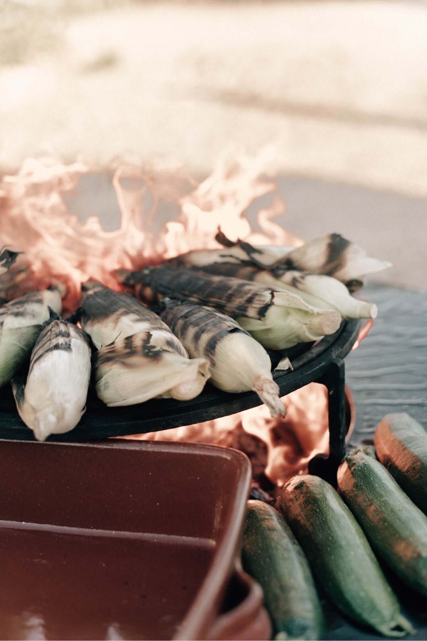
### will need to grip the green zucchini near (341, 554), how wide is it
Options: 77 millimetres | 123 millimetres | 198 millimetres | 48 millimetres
48 millimetres

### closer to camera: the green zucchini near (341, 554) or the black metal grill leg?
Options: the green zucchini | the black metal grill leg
the green zucchini

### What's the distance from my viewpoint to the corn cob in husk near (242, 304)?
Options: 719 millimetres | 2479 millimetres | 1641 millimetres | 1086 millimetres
719 millimetres

